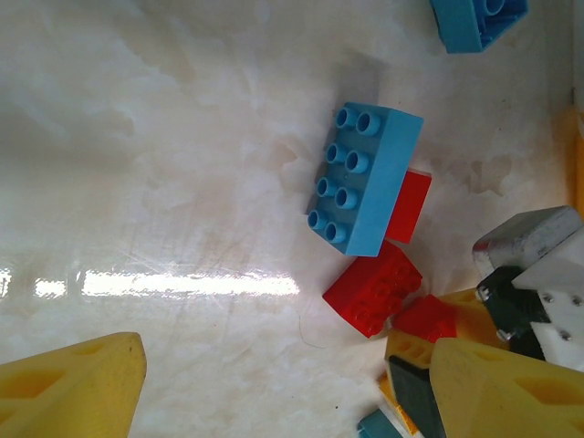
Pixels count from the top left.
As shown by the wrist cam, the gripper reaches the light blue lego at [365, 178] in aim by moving up.
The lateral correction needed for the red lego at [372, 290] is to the right.
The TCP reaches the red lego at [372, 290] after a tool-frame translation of 1.7 in to the right, 1.7 in down and 3.4 in forward.
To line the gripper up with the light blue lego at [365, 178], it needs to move 1.2 in to the right.
